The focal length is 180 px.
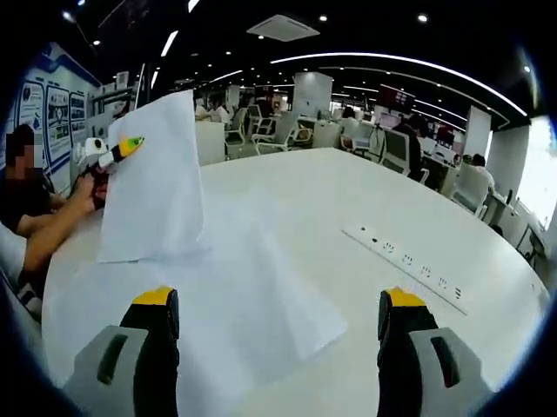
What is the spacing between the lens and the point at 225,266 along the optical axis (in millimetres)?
226

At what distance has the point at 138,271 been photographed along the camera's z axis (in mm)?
189

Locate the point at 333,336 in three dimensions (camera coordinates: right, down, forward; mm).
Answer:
(57, 130, 150)

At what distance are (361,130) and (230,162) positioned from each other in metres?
3.213

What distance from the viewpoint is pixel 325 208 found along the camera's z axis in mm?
374

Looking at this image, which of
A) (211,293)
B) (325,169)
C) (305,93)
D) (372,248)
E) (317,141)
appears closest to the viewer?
(211,293)

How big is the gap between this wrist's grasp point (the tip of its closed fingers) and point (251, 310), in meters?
0.081

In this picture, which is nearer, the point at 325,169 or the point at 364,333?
the point at 364,333

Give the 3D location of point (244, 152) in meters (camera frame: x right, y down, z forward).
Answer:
(-0.408, -0.690, 2.062)

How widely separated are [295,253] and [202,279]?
0.437 feet

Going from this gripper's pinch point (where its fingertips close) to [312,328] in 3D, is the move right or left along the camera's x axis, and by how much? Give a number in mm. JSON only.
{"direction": "right", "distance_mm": 24}

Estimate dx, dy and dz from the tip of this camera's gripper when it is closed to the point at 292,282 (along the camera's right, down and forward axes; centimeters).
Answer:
(0.6, 3.3, 8.5)

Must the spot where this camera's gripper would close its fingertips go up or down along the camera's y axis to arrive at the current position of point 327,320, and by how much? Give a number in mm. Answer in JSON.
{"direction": "down", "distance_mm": 63}

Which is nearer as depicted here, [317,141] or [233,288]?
[233,288]

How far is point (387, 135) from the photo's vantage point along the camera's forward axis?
1661mm

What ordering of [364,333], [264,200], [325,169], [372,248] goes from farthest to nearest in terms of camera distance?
1. [325,169]
2. [264,200]
3. [372,248]
4. [364,333]

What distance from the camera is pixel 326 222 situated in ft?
1.079

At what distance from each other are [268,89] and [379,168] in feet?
15.007

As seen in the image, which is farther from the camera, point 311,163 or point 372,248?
point 311,163

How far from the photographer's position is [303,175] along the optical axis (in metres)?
0.523

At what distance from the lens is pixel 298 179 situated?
49.5cm

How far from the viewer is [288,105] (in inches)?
187.91

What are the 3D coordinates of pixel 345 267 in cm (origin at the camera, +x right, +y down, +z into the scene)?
(9.3, 7.9, 23.7)

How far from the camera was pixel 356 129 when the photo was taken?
293.2cm

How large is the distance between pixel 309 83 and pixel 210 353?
599.1 centimetres

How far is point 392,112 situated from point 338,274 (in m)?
2.944

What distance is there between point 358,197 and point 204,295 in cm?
40.3
